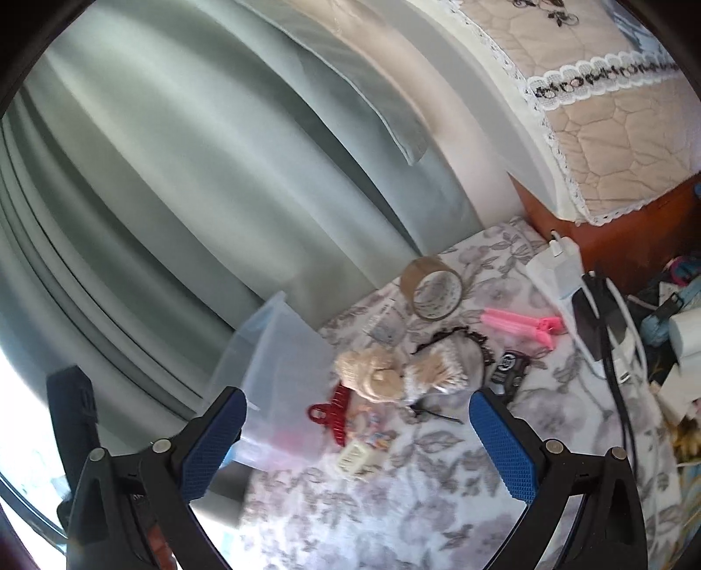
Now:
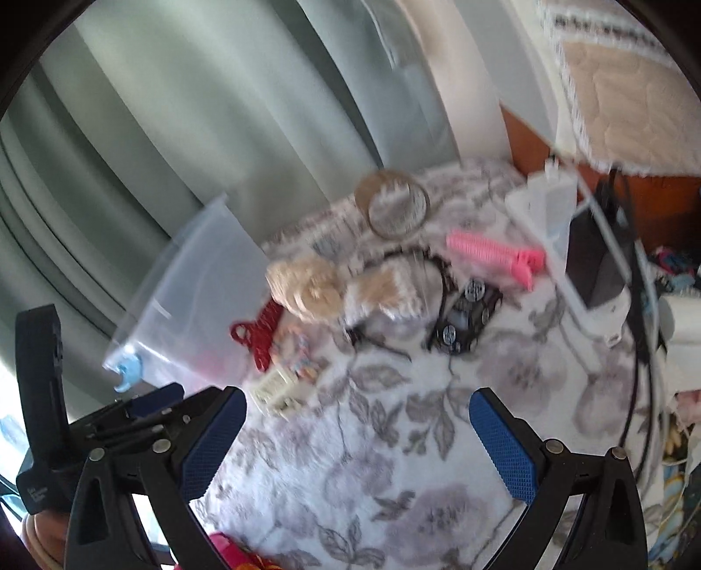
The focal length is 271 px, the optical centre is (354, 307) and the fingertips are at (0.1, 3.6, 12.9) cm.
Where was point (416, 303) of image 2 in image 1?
[462, 378]
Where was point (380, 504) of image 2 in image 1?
[447, 537]
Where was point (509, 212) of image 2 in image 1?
[530, 279]
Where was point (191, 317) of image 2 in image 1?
[273, 405]
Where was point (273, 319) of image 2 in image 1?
[344, 401]
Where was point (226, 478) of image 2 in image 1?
[312, 534]
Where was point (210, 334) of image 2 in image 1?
[289, 416]
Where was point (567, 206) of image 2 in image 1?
[574, 272]
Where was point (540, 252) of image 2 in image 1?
[556, 318]
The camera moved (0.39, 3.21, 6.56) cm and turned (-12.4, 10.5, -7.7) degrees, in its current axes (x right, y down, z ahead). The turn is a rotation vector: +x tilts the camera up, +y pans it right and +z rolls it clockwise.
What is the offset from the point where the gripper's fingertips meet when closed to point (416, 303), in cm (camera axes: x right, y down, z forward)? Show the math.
Match in image 1: (462, 378)
Lens distortion: too large to triangulate
Estimated depth ≈ 25.4 cm
Right of the camera ≈ 5.9 cm
Down from the camera ≈ -0.5 cm
Offset = (right, down, depth) − fingertips = (5.9, -0.5, 25.4) − (0.1, 3.6, 12.9) = (5.8, -4.1, 12.5) cm
Would the fingertips close on that exact spot? no
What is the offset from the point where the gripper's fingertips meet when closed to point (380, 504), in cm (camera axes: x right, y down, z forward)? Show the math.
Match in image 1: (447, 537)
Lens distortion: too large to triangulate
Estimated depth ≈ 16.8 cm
Right of the camera ≈ 2.0 cm
Down from the camera ≈ 15.2 cm
Offset = (right, down, depth) − fingertips = (2.0, 15.2, 16.8) − (0.1, 3.6, 12.9) = (1.9, 11.6, 3.9) cm
Would the fingertips close on that exact spot? no
